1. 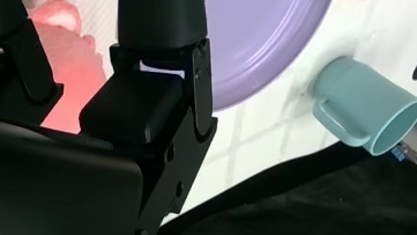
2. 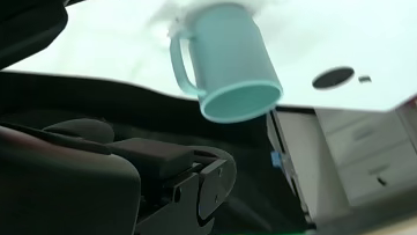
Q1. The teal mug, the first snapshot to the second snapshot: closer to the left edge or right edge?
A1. left edge

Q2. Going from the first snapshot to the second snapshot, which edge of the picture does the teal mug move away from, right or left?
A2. right

